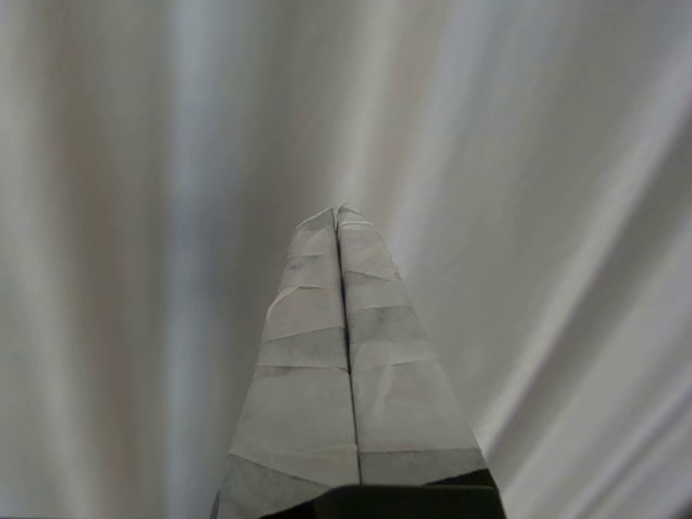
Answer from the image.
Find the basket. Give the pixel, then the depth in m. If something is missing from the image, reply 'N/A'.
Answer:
N/A
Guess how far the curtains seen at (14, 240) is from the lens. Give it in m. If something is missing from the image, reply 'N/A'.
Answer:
about 0.201 m
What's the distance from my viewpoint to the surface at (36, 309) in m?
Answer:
about 0.220 m
